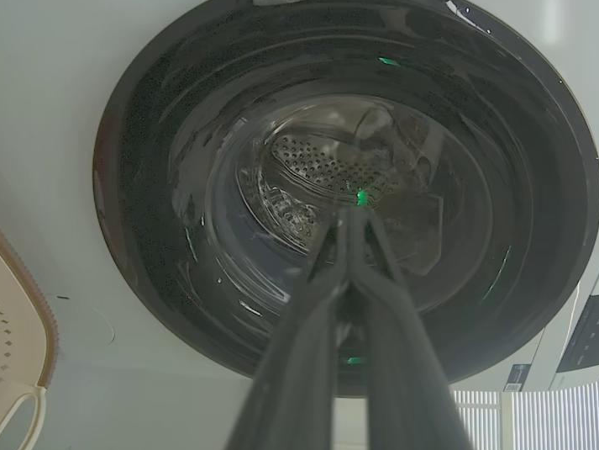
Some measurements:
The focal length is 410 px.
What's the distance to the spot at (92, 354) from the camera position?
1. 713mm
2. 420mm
1

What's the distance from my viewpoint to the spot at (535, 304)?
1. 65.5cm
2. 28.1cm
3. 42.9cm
3

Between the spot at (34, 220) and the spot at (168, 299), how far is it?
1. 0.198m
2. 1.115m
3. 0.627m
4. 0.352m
1

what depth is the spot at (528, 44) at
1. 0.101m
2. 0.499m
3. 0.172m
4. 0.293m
4

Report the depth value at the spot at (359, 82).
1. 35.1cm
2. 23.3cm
1

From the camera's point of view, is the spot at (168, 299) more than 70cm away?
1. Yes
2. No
2

